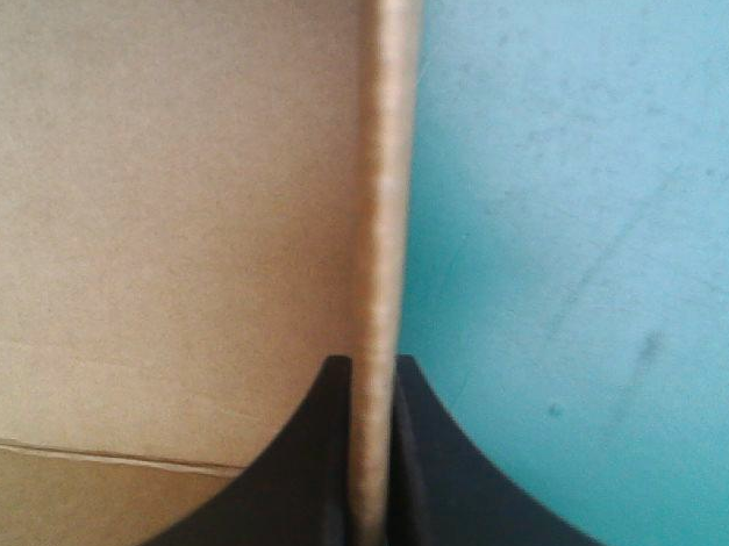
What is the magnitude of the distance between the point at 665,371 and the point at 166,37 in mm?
189

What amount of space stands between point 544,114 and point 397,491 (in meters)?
0.129

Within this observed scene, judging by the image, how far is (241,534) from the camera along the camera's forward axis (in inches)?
2.46

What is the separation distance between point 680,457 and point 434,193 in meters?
0.124

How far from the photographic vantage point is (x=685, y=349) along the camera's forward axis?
0.191 metres

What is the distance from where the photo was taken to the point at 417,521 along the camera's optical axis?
0.067 m

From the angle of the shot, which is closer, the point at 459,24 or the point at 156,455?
the point at 459,24

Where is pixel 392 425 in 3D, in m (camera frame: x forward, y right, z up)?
(0.095, 0.005, -0.025)

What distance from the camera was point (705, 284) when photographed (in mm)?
184

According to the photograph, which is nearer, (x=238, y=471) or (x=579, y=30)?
(x=579, y=30)

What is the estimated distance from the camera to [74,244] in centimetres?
18.5

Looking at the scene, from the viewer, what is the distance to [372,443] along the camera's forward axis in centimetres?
9.4

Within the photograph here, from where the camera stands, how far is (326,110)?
0.171m

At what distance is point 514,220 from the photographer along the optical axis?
0.604ft

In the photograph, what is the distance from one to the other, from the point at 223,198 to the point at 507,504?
5.33 inches

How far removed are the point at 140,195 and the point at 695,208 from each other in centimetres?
17.3

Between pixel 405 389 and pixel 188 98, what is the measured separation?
0.385 ft

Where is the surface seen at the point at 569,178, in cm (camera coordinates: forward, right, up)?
(17.9, 6.4, 3.0)

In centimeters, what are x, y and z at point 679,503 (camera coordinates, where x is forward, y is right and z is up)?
(20.5, 10.9, -8.0)

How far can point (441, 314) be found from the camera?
0.195 meters
